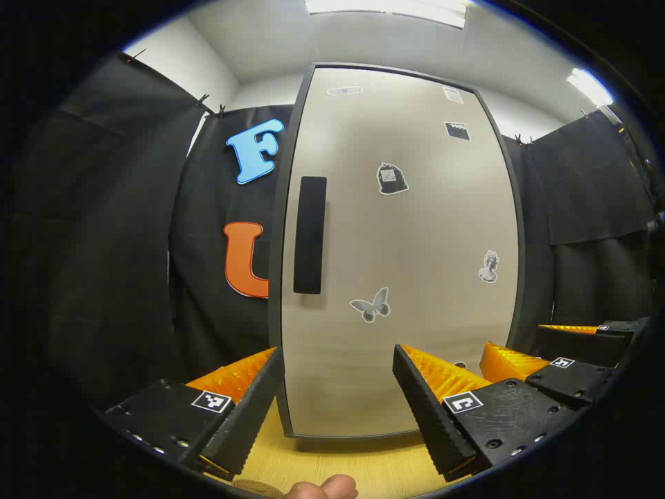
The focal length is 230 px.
pixel of the cabinet door: 400,256
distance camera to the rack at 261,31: Not in view.
the point at 233,390 range from camera: 80 mm.
the point at 361,317 depth: 253 mm.
